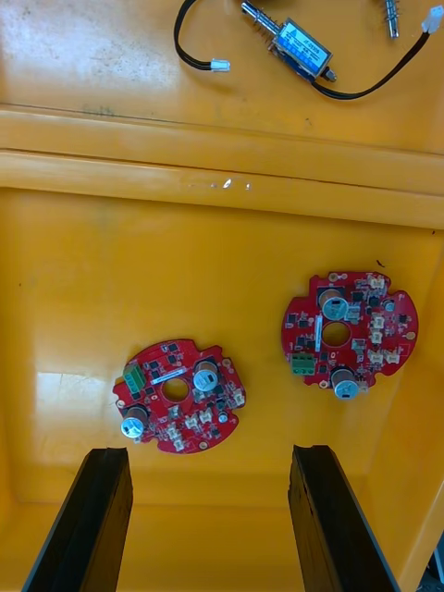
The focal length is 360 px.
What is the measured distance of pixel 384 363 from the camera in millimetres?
252

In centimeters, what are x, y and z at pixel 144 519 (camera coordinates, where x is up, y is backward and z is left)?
(-19.5, -30.1, 5.7)

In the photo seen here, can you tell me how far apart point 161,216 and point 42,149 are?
85 millimetres

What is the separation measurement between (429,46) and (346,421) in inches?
10.10

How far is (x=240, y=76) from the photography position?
0.654 feet

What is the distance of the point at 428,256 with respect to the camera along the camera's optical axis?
0.793 ft

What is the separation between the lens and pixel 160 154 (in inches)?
5.98

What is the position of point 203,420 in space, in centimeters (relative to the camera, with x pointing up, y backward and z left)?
(-9.7, -26.3, 0.7)

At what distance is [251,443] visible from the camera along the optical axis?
29.2 centimetres

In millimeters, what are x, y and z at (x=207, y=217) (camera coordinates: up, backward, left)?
(43, -225, 3)

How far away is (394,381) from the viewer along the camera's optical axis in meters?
0.276

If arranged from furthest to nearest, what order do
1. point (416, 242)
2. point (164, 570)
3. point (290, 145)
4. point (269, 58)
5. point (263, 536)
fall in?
point (263, 536) → point (164, 570) → point (416, 242) → point (269, 58) → point (290, 145)

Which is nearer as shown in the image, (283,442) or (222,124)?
(222,124)

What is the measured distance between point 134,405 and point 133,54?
22.3 cm

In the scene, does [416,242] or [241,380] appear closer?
[416,242]

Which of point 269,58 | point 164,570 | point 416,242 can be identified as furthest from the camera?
point 164,570

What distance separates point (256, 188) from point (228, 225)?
0.070 m

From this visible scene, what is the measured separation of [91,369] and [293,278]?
0.157m

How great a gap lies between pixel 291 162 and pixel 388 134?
0.098 m

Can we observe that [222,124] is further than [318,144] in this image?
Yes

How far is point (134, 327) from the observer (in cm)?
25.0

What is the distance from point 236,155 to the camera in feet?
0.503

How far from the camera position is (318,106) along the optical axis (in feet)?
0.677
